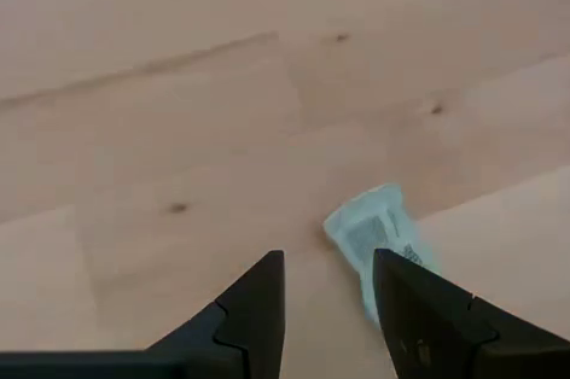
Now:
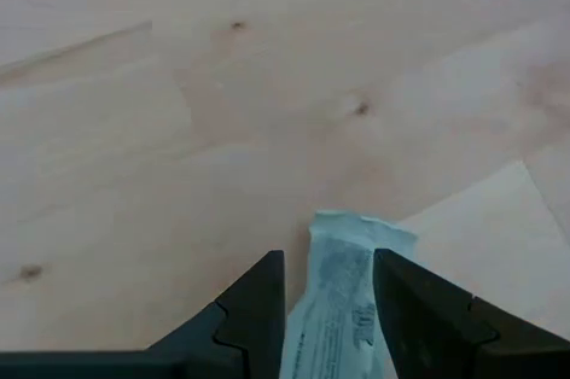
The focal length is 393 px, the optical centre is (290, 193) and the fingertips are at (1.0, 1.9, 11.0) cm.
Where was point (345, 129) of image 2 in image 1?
[422, 126]
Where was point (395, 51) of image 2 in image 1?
[469, 64]
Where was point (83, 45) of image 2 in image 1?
[225, 46]
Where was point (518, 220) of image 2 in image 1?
[569, 214]
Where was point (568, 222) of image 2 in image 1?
out of view
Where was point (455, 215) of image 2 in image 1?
[512, 204]
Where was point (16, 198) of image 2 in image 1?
[173, 152]
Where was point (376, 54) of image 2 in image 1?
[453, 66]
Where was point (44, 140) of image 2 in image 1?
[194, 114]
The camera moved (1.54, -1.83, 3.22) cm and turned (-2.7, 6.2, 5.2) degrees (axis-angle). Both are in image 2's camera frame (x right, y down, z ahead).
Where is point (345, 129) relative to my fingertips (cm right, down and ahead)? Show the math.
Match in image 1: (422, 126)
Lens distortion: small
With the camera's turn undone = (422, 126) rotated by (2.7, -6.2, -5.2) degrees = (370, 99)
Parallax in y = 99 - 129 = -30 px
Pixels from centre = 99 - 193 = -94 px
Depth = (focal length * move down - pixels from centre * move ahead) / parallax = (393 * (-1.83) - (-94) * 3.22) / (-30) = (-719.19 - (-302.68)) / (-30) = -416.51 / (-30) = 13.9 cm
Right of the camera = (x - centre x) * depth / focal length = (345 - 290) * 13.9 / 393 = 1.9 cm
Down from the camera = (y - centre y) * depth / focal length = (129 - 193) * 13.9 / 393 = -2.3 cm
From the fingertips = (right, down, depth) - fingertips = (1.9, -2.3, 13.9) - (1.0, 1.9, 11.0) = (0.9, -4.2, 2.9) cm
Between the fingers? no
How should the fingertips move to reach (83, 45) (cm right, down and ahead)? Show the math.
Match in image 1: (225, 46)
Lens distortion: small
With the camera's turn undone = (225, 46) rotated by (2.7, -6.2, -5.2) degrees = (164, 29)
Parallax in x = 164 - 83 = 81 px
Pixels from centre = 164 - 290 = -126 px
Depth = (focal length * move right - pixels from centre * move ahead) / parallax = (393 * 1.54 - (-126) * 3.22) / 81 = (605.22 - (-405.72)) / 81 = 1010.94 / 81 = 12.5 cm
Right of the camera = (x - centre x) * depth / focal length = (83 - 290) * 12.5 / 393 = -6.6 cm
Down from the camera = (y - centre y) * depth / focal length = (45 - 193) * 12.5 / 393 = -4.7 cm
From the fingertips = (right, down, depth) - fingertips = (-6.6, -4.7, 12.5) - (1.0, 1.9, 11.0) = (-7.6, -6.6, 1.5) cm
Between the fingers? no
